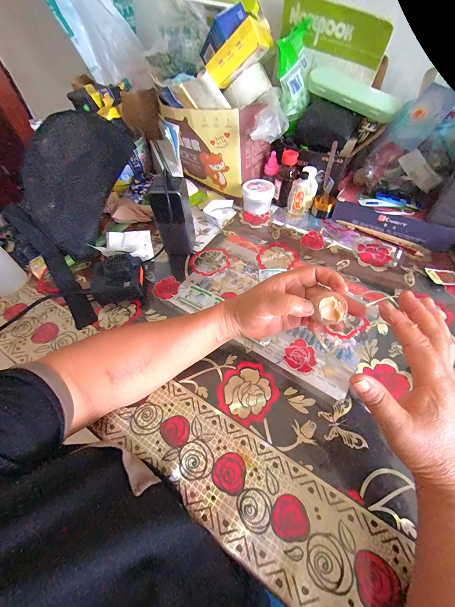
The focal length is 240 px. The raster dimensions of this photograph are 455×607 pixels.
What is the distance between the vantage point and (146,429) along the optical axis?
296 millimetres

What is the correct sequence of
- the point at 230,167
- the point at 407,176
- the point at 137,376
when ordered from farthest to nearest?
the point at 230,167 > the point at 407,176 > the point at 137,376

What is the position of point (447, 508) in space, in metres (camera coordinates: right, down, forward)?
(0.163, 0.152, 0.180)

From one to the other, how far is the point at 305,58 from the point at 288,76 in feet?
0.223

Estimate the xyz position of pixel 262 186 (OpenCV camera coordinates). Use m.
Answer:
(0.074, -0.246, 0.513)

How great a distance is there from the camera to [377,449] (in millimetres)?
273

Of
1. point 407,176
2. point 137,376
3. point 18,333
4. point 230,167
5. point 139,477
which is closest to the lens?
point 139,477

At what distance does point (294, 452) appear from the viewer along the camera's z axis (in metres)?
0.276

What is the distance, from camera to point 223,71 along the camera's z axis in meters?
0.384

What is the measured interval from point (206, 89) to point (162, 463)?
1.811 feet

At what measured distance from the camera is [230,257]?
46.5 cm

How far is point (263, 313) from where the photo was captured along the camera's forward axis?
252mm

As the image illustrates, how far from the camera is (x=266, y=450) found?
0.278 meters

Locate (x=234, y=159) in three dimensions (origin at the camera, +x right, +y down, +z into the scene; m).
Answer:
(0.014, -0.291, 0.494)

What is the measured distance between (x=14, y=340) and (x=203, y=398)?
30.9cm

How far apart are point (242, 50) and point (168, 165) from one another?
22.7cm

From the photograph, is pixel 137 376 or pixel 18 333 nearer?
pixel 137 376

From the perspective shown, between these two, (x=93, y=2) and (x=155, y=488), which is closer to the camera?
(x=155, y=488)

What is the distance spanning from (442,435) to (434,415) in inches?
0.62

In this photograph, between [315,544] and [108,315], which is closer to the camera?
[315,544]

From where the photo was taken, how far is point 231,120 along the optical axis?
438 millimetres

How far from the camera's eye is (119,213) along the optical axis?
0.507 metres

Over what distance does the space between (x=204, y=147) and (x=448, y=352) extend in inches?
20.56
